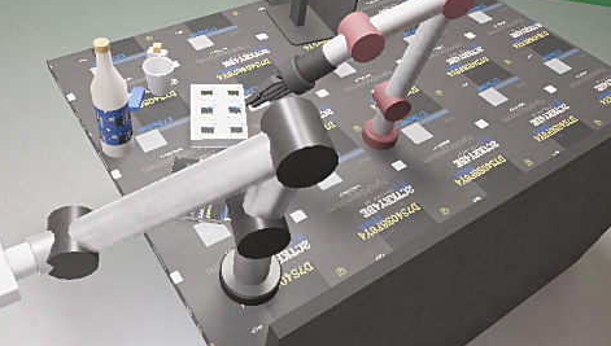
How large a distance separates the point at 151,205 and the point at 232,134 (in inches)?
18.16

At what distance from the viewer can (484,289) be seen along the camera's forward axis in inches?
48.84

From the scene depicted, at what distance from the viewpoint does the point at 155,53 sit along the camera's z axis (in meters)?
1.37

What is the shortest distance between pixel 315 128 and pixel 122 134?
23.42 inches

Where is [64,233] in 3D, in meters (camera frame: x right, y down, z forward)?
(-0.427, 0.108, 0.887)

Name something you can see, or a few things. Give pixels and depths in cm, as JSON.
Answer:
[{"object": "bottle", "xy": [110, 104], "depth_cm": 106.9}, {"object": "cup", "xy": [158, 68], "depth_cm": 135.4}]

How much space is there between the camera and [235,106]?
1.32m

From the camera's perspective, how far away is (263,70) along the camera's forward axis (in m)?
1.48

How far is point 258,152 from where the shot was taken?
0.76 meters

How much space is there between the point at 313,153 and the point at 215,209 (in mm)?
457

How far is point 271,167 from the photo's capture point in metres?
0.76

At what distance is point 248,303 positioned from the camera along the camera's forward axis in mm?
995

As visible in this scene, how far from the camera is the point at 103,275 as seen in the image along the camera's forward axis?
1787mm

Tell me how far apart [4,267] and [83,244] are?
0.13m

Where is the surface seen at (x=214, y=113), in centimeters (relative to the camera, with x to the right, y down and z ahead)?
(-23.3, -15.1, 129.5)
